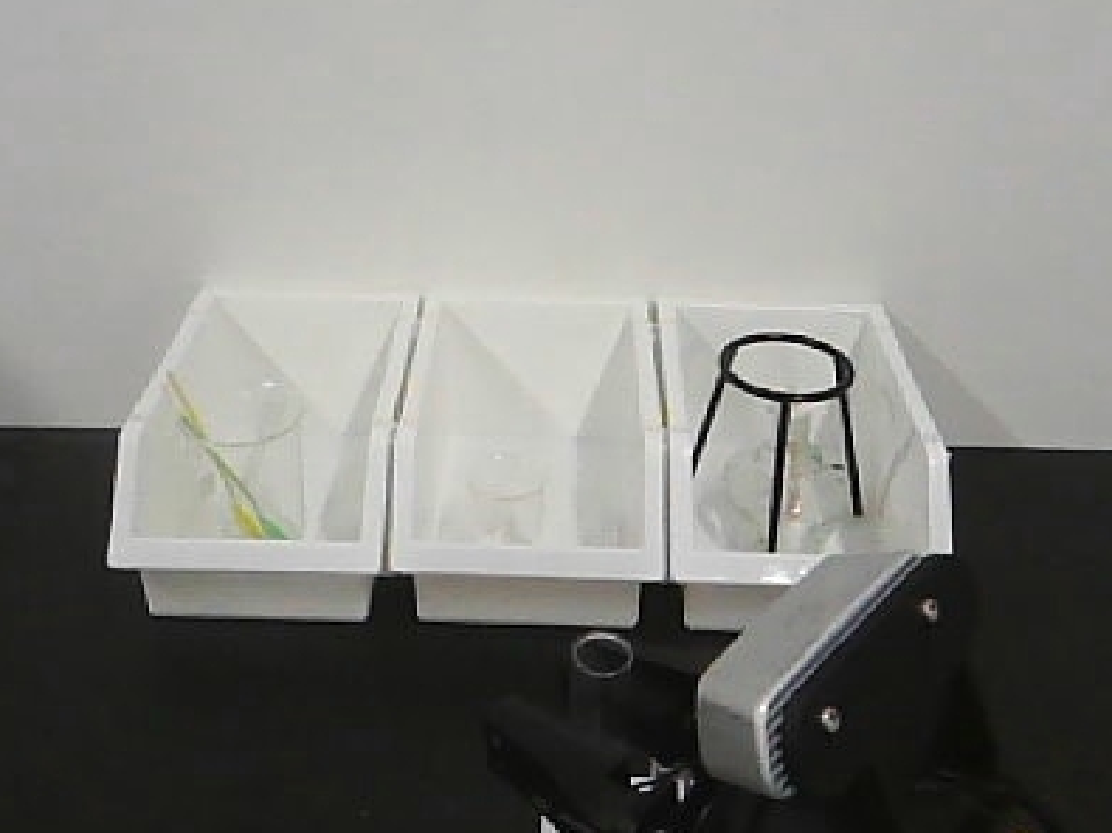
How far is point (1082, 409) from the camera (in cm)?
98.5
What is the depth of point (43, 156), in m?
0.933
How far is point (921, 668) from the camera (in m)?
0.318
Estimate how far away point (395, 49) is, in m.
0.894
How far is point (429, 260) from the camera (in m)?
0.954
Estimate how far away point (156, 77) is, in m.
0.901
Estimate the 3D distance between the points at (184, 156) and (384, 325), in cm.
17.5
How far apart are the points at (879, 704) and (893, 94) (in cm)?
64.4
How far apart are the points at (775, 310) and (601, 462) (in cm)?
16.0
